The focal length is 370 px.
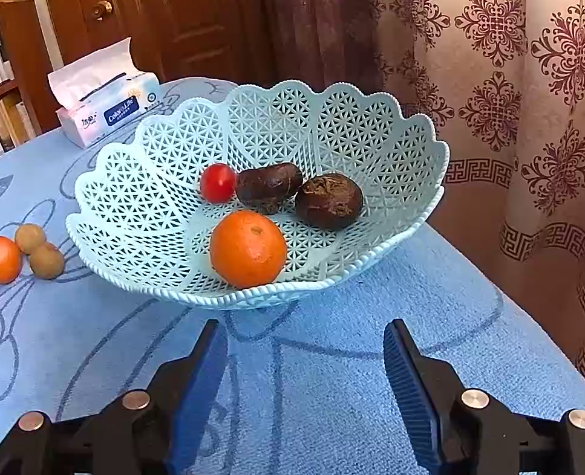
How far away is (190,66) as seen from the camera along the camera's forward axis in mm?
1183

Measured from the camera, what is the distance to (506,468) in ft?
0.167

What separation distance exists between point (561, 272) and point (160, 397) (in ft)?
2.016

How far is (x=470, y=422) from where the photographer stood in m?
0.067

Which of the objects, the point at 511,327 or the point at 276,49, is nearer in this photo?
the point at 511,327

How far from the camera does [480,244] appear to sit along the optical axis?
723 mm

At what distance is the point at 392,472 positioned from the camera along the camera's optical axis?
0.110 metres

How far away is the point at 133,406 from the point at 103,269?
0.281ft

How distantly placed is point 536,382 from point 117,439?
15.4cm

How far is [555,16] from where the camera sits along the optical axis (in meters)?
0.267

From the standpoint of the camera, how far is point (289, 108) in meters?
0.281

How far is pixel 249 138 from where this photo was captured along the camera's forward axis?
28.5 centimetres

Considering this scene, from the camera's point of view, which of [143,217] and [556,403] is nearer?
[556,403]

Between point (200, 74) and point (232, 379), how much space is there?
1264 millimetres

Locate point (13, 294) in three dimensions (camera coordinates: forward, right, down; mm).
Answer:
(217, -208, 43)

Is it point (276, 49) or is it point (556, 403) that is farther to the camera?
point (276, 49)

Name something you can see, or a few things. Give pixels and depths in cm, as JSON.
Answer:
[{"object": "pale blue lattice basket", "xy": [161, 177], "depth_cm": 25.5}, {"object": "tomato", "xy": [217, 182], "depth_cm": 24.2}]

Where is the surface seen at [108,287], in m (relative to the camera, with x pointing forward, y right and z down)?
(0.212, -0.116, 0.031)
